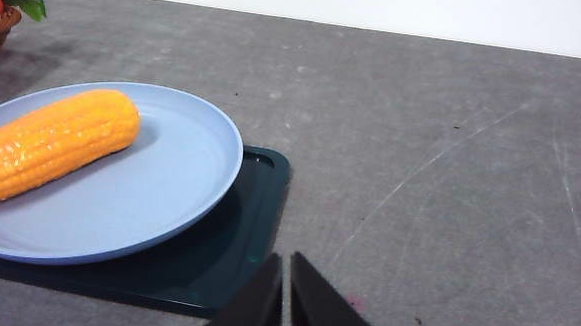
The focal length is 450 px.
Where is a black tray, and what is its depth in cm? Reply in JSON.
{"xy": [190, 274], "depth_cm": 26.2}
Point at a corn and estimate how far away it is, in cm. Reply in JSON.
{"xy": [67, 133], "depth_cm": 30.1}
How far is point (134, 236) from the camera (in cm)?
27.8
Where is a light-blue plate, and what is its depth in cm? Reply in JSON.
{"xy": [138, 196], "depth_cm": 31.1}
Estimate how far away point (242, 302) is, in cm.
9.1
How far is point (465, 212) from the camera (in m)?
0.339
